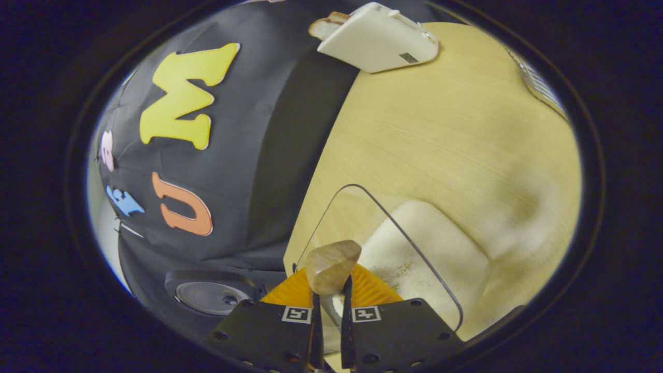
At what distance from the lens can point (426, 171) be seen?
21.1 cm

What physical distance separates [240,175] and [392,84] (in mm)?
505

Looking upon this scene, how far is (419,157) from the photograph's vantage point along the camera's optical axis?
0.221 metres

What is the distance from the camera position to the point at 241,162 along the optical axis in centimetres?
45.4

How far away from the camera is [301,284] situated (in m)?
0.102

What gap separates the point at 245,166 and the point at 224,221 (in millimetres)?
306

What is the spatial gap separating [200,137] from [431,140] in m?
0.545

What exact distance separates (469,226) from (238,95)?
538 millimetres

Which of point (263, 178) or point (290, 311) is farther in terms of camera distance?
point (263, 178)

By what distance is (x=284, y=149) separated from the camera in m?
0.467

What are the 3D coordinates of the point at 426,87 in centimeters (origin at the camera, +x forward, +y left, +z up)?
(19.2, -17.1, 22.4)

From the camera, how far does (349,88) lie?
0.382 metres

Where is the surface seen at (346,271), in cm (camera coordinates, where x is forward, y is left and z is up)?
(9.5, -1.2, -4.8)

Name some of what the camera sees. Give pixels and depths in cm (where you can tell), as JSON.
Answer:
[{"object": "container", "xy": [414, 248]}, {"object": "wooden spoon", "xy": [332, 267], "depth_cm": 9.2}, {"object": "white toaster", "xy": [381, 38]}]

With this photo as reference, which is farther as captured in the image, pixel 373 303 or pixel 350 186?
pixel 350 186

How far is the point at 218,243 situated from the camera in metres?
0.678

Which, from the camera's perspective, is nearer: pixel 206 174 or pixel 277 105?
pixel 277 105

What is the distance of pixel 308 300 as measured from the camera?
0.084m
